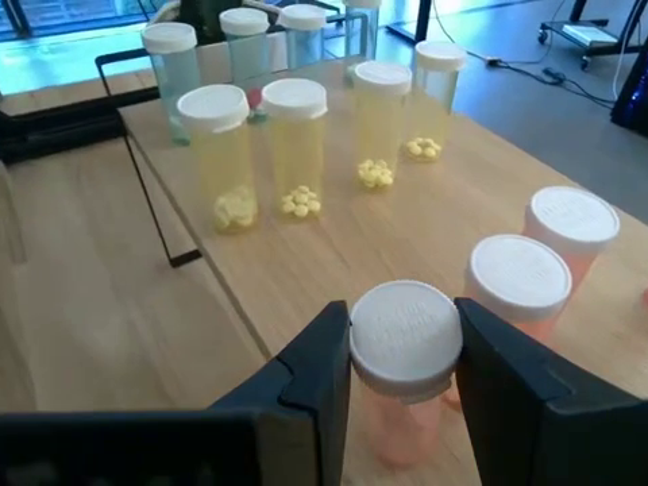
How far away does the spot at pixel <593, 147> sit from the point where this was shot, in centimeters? 209.8 cm
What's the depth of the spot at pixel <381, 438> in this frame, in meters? 0.126 m
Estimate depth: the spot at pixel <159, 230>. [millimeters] 418 mm
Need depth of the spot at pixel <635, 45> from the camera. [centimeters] 272.8 cm
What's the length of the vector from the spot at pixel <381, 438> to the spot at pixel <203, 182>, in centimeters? 13.0 cm
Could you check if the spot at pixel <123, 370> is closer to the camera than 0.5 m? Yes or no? Yes
